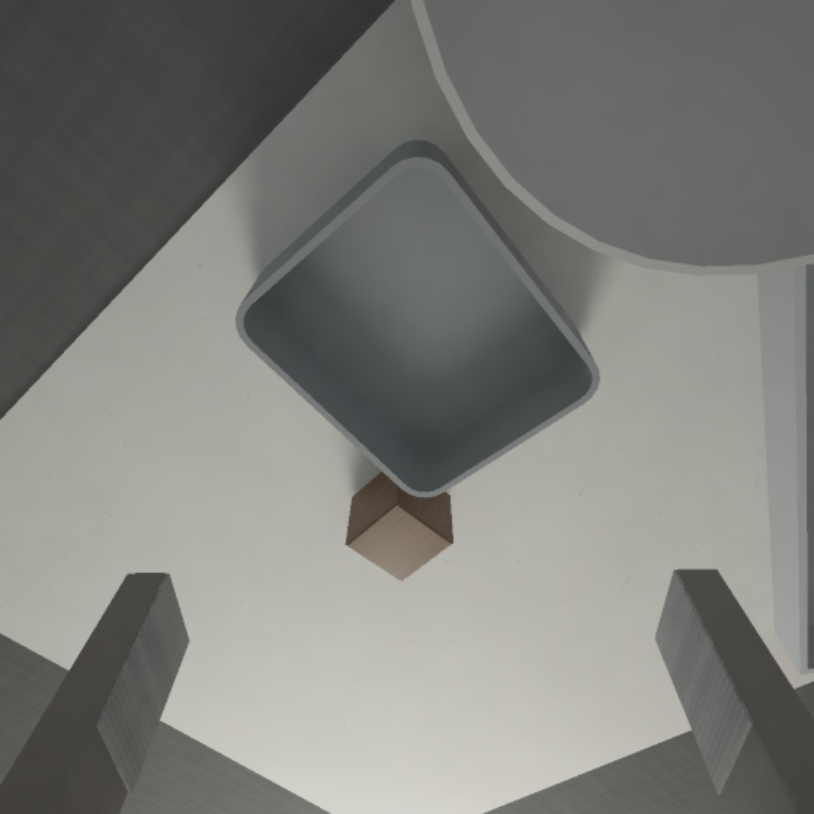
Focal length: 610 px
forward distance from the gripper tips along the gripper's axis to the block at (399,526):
12.1 centimetres
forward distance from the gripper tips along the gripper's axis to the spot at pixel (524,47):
13.7 centimetres
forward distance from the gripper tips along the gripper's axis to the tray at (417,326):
15.1 centimetres
